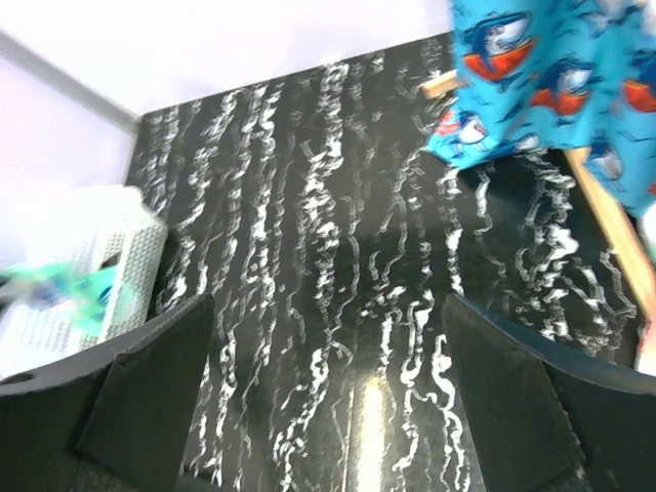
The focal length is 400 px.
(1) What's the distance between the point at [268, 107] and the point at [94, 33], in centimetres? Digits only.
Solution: 32.3
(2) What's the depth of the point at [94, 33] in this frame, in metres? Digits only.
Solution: 0.699
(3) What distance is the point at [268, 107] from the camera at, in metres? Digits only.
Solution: 0.756
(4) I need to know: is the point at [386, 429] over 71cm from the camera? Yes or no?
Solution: no
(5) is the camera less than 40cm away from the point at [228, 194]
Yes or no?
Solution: no
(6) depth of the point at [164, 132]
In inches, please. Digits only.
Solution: 34.6
